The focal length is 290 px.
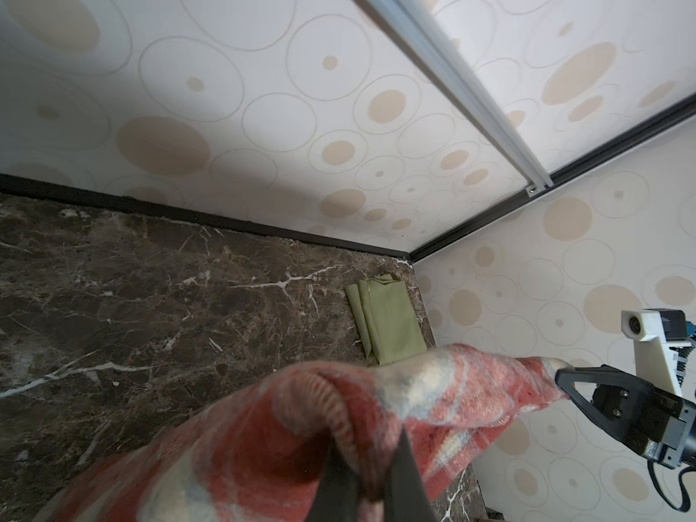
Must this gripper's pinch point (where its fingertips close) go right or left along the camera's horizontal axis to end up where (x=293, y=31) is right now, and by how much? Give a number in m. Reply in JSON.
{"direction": "left", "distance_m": 0.063}

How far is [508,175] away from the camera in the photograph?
69.0 cm

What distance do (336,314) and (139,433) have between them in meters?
0.364

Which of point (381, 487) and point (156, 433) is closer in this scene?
point (381, 487)

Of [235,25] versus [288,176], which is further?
[288,176]

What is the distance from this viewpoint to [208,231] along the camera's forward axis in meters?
0.518

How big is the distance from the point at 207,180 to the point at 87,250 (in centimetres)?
18.0

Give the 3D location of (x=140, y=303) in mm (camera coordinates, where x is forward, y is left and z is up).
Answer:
(415, 277, -54)

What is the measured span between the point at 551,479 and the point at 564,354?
29.9 centimetres

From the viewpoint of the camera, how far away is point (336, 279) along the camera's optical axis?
68.2cm

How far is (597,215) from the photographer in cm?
65.8

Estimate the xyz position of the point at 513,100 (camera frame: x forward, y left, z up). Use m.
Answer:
(0.465, -0.276, 0.248)

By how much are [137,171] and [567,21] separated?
61.7 cm

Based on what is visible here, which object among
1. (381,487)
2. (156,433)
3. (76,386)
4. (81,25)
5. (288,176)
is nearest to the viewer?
(381,487)

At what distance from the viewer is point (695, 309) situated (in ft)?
1.759

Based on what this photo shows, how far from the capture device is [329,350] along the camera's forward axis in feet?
1.948

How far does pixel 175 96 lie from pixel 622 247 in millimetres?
883

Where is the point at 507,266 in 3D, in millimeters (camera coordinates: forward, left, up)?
(801, -456, -15)

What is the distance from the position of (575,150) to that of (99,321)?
36.49 inches

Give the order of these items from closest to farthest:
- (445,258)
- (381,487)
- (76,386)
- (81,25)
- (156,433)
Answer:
(381,487), (81,25), (76,386), (156,433), (445,258)

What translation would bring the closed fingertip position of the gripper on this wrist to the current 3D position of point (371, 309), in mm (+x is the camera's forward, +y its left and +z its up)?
(586, -51, -56)

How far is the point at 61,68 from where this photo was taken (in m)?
0.311

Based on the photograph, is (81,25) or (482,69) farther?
(482,69)

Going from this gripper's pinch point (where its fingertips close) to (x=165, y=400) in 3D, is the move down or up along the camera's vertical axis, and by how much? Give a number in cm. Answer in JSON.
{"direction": "down", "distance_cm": 11.6}

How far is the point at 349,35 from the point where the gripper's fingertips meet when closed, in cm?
37.6

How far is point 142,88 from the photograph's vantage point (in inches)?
13.57

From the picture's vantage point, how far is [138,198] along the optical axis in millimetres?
492
